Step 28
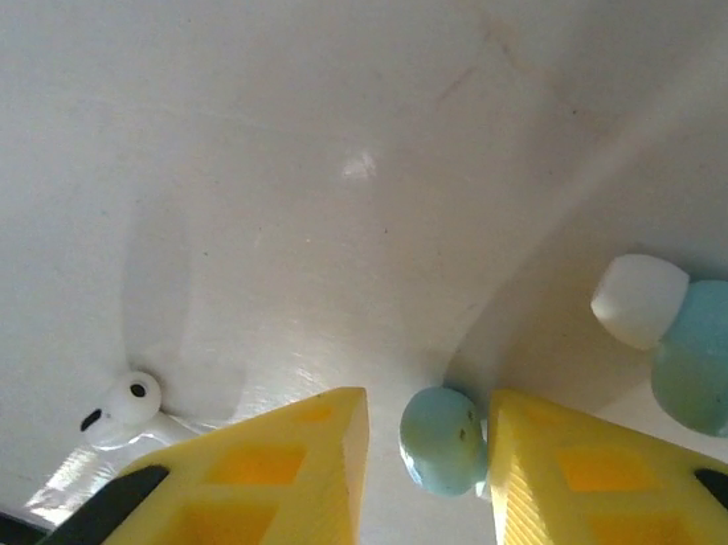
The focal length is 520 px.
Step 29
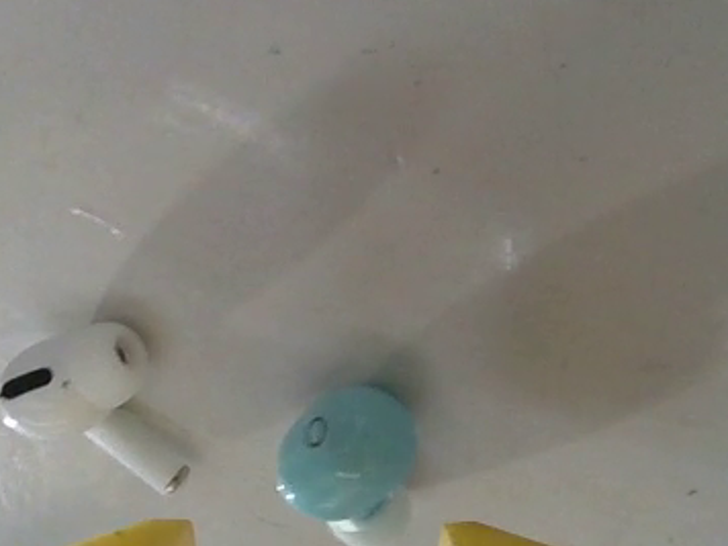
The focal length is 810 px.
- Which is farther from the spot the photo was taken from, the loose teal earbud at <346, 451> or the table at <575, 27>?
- the loose teal earbud
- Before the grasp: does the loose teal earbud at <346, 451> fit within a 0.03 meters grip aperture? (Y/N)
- Y
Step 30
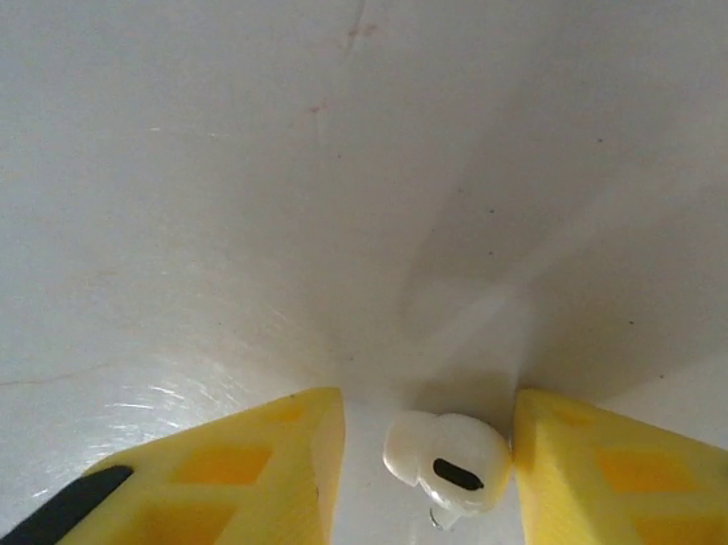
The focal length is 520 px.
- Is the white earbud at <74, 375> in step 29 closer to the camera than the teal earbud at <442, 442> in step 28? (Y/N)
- N
